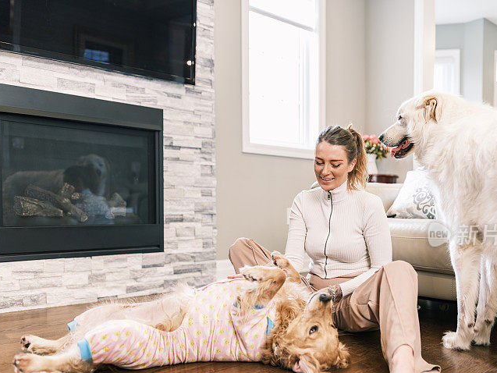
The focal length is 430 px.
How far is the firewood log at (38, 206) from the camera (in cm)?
271.3
